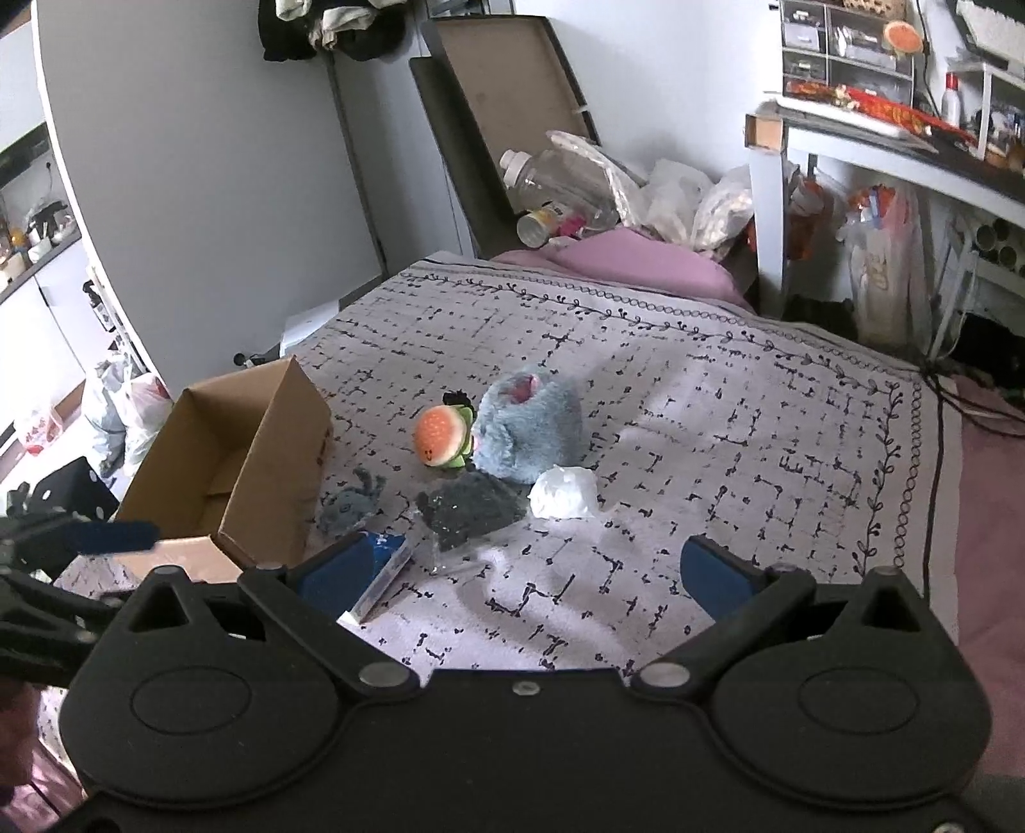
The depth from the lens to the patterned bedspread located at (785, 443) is 35.6 centimetres.
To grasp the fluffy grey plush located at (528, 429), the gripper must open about 8.2 centimetres.
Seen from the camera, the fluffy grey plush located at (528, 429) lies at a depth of 34.9 centimetres.
